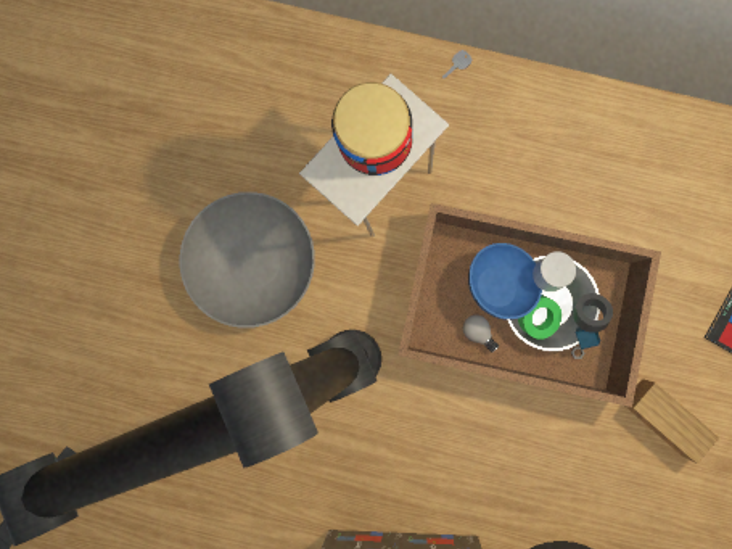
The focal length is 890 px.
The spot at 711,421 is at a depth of 1.23 m.
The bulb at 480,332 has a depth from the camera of 1.21 m.
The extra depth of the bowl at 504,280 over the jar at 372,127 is 0.32 m.
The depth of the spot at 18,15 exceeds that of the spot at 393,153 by 0.42 m.
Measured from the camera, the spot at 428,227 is 1.14 m away.
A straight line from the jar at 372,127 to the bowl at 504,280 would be 0.40 m long.
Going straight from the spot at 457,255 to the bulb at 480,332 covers 0.12 m.
